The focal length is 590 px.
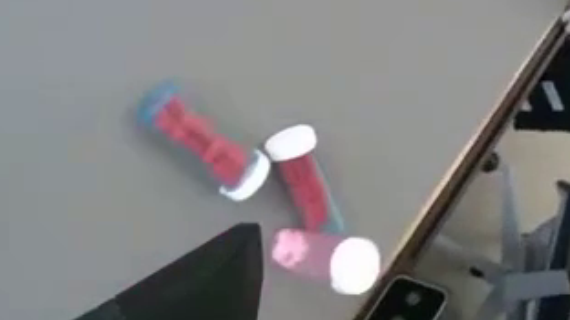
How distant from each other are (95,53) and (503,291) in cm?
143.8

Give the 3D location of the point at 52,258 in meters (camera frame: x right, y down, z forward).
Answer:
(-0.094, 0.040, 0.258)

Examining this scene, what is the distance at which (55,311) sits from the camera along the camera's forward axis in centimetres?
26.1

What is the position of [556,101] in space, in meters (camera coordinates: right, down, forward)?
(0.330, -0.071, 0.682)

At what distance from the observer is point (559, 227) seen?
135.6 cm

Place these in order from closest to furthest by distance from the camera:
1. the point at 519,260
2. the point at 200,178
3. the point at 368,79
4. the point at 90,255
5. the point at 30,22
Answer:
1. the point at 30,22
2. the point at 90,255
3. the point at 200,178
4. the point at 368,79
5. the point at 519,260

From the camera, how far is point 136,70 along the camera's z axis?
27.3 cm

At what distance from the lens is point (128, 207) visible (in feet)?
0.905

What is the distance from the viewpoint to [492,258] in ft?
5.448

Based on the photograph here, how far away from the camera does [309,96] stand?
331mm

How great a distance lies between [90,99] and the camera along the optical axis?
263 mm

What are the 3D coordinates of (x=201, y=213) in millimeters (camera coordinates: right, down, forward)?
(-39, 26, 298)

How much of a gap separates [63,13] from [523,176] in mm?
1772

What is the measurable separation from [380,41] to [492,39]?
11.9 centimetres

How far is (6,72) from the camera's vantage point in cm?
24.3

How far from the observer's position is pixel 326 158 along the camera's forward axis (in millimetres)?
342

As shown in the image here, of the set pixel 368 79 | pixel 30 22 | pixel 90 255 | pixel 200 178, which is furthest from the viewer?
pixel 368 79

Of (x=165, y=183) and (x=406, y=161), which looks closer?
(x=165, y=183)

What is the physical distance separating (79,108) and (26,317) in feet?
0.285

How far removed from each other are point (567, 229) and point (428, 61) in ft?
3.719

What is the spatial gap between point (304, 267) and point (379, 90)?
0.401ft

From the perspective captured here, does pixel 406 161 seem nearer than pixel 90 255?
No

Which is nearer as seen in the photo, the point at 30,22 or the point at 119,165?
the point at 30,22
